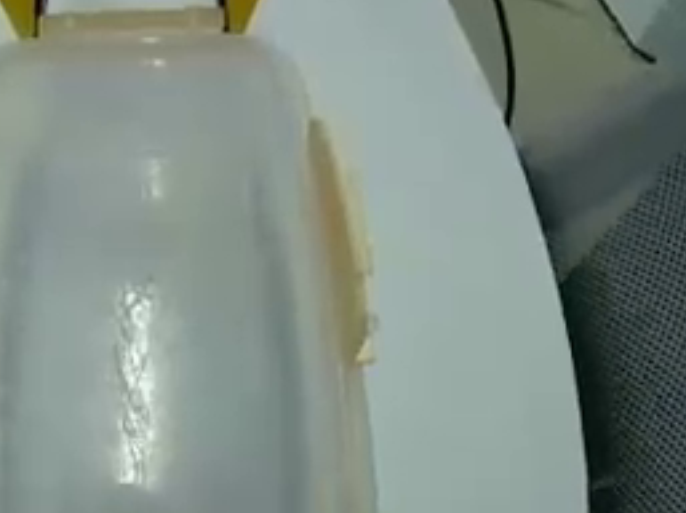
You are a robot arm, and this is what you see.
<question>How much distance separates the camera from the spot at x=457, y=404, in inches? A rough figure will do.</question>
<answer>about 9 in</answer>
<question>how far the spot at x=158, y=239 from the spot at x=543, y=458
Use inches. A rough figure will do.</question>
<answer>about 7 in</answer>
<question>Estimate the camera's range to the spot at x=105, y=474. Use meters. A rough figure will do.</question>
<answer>about 0.14 m</answer>
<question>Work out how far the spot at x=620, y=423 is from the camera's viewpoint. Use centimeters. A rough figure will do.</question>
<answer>about 26 cm</answer>
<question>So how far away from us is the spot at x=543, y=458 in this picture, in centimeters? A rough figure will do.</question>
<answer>about 22 cm</answer>
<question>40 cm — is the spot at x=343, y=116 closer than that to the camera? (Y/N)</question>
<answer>Y</answer>
